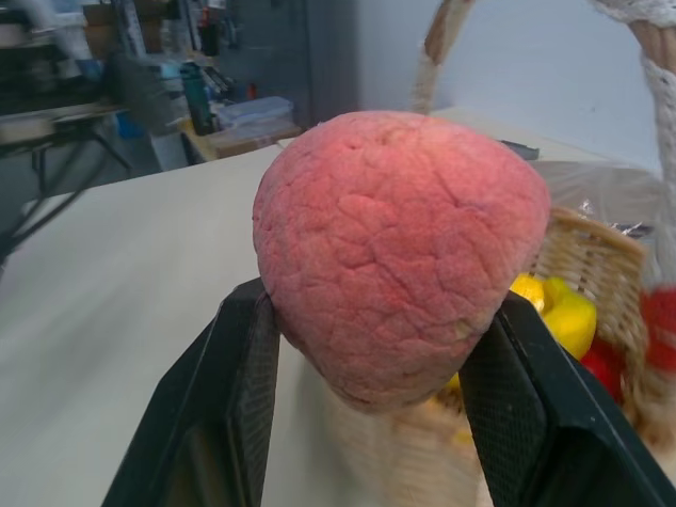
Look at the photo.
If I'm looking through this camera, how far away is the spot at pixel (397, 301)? I'd say 67 mm.
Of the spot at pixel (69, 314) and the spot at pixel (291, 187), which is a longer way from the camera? I think the spot at pixel (69, 314).
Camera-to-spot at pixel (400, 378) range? Around 72 mm.
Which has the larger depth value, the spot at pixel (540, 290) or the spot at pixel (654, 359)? My answer is the spot at pixel (540, 290).
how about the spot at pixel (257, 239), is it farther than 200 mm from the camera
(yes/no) No.
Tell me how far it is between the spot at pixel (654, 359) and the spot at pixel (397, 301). Around 143 mm.
